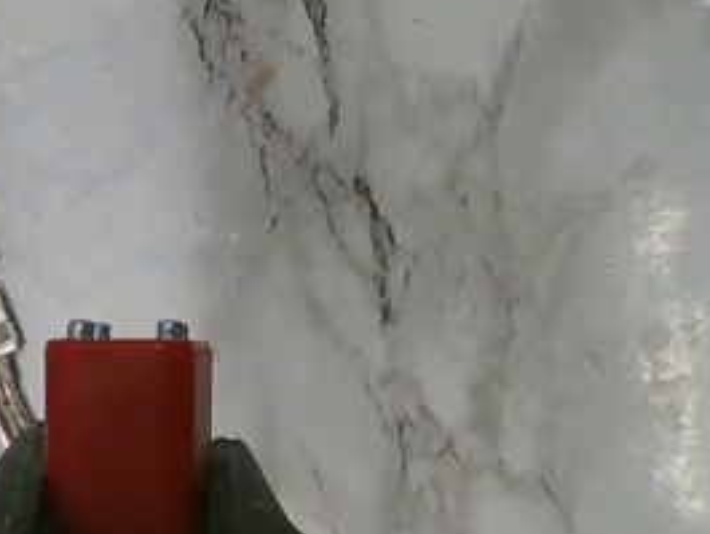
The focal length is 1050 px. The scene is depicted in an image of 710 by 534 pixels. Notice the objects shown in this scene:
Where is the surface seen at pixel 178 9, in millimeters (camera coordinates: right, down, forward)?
(-36, -52, 214)

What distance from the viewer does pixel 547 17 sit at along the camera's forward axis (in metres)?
0.21

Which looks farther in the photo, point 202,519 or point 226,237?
point 226,237

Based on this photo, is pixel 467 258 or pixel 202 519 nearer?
pixel 202 519

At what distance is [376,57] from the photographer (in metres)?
0.21

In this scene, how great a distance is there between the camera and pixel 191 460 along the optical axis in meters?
0.13

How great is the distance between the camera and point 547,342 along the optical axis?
8.55 inches

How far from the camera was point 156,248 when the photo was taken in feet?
0.71

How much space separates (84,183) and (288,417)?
0.07 metres

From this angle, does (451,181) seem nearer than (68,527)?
No

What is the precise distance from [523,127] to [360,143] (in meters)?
0.03

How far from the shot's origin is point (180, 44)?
0.21 meters

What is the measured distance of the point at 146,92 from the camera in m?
0.22

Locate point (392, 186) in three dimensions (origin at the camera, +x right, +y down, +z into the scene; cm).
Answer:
(0.7, -1.6, 21.6)

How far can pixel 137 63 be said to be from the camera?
21.5 centimetres

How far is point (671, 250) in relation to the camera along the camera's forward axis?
0.705 ft

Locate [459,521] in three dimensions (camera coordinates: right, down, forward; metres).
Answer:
(0.021, 0.053, 0.220)

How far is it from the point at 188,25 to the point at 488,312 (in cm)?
8.4

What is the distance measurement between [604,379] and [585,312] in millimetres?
14

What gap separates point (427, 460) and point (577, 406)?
0.03 m

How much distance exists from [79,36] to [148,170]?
0.03 meters
